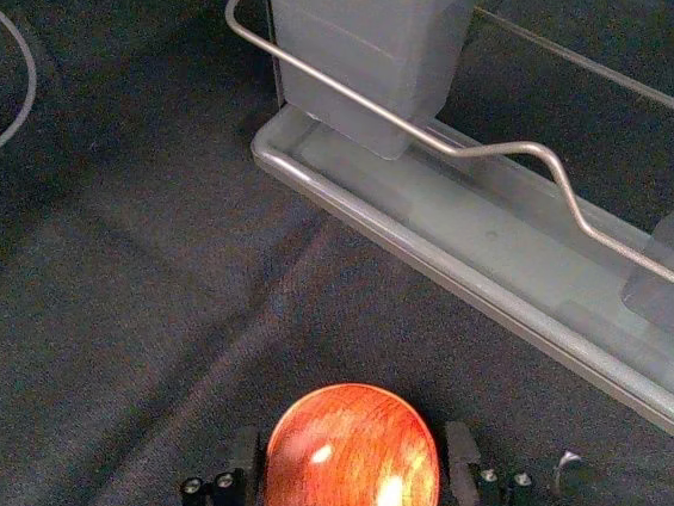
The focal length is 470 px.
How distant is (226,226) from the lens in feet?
0.75

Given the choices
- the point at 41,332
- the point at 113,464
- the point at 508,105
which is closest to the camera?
the point at 113,464

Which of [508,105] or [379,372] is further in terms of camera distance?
[508,105]

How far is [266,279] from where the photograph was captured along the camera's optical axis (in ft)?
0.71

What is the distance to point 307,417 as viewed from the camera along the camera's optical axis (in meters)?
0.17

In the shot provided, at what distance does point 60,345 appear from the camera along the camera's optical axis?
0.20 m

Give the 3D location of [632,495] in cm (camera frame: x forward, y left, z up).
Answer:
(18.0, -11.3, -9.3)

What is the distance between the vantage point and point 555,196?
0.734 ft

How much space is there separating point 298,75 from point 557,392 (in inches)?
6.54

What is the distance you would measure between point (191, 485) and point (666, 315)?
15.8cm

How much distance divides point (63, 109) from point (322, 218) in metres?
0.16

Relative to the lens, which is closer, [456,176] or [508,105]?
[456,176]

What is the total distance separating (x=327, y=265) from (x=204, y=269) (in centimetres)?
5.8

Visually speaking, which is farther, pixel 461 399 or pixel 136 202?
pixel 136 202

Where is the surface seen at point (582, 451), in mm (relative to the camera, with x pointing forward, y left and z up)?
(186, -98, -79)

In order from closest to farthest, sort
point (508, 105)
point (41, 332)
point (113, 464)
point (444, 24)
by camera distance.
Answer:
1. point (444, 24)
2. point (113, 464)
3. point (41, 332)
4. point (508, 105)

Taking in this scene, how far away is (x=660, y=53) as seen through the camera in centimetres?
28.0

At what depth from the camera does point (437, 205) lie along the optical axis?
0.736ft

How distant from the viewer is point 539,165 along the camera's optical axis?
244 millimetres

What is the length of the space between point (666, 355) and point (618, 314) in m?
0.02

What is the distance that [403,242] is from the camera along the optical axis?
0.679 ft

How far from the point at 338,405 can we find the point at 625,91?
23.8 cm

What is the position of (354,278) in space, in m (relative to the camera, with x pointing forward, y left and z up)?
(0.217, -0.008, -0.012)
